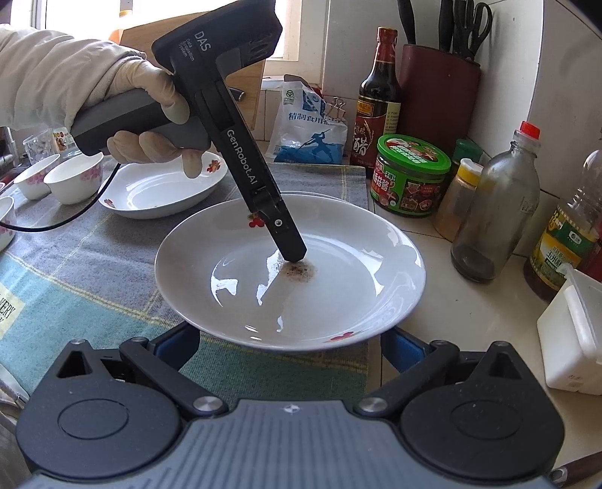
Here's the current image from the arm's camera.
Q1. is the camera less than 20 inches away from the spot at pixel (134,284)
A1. Yes

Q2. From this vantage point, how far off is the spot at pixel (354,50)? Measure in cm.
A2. About 39.8 centimetres.

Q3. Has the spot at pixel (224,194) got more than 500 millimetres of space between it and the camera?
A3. No

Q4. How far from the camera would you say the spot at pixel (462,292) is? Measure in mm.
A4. About 251 millimetres.

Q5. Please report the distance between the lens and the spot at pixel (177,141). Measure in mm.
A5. The depth is 190 millimetres.

